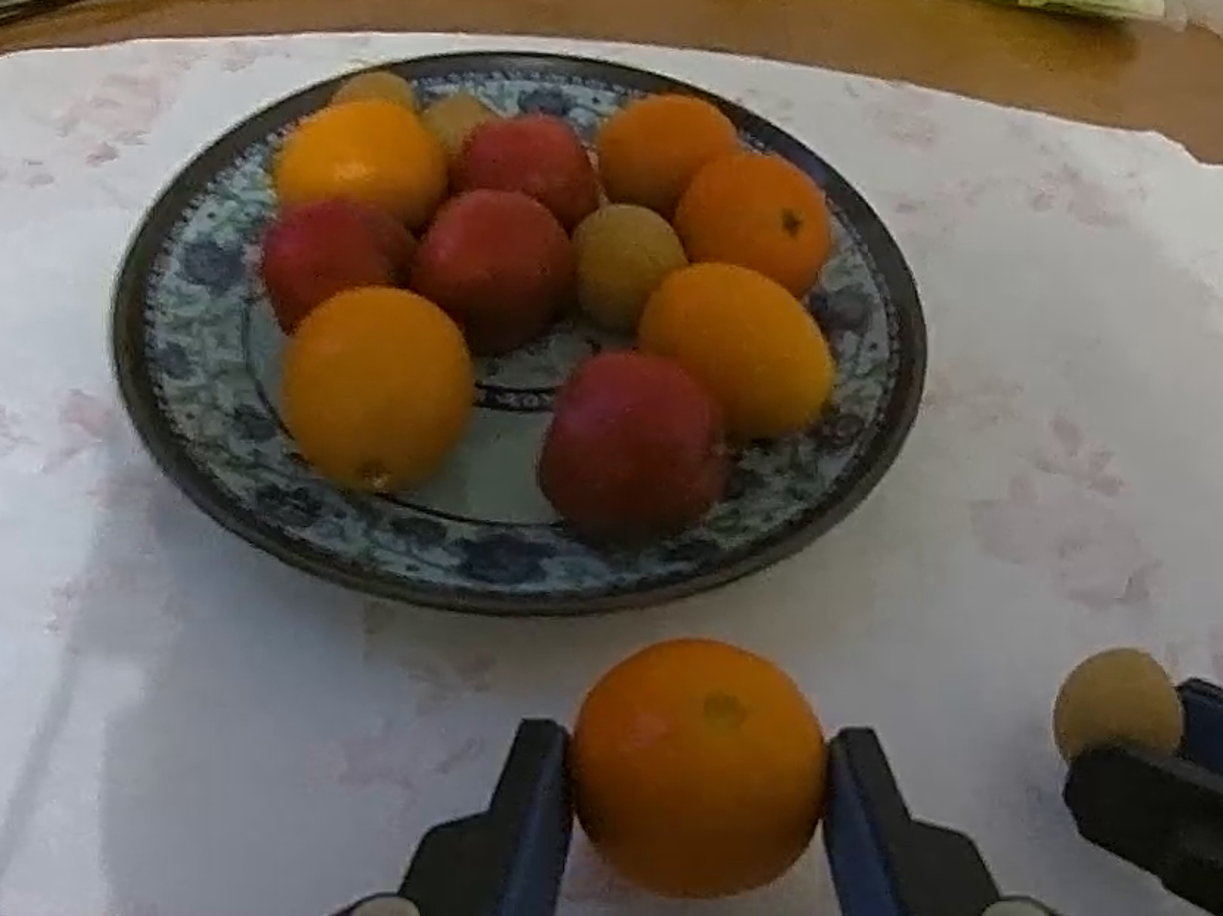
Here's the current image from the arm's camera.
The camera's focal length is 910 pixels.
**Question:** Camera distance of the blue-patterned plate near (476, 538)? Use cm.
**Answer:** Roughly 15.4 centimetres

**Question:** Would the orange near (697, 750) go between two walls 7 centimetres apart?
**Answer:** Yes

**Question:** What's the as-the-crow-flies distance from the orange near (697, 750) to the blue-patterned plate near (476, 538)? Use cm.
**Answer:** Roughly 6.6 centimetres

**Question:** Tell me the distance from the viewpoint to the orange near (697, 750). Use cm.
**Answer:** Roughly 10.6 centimetres

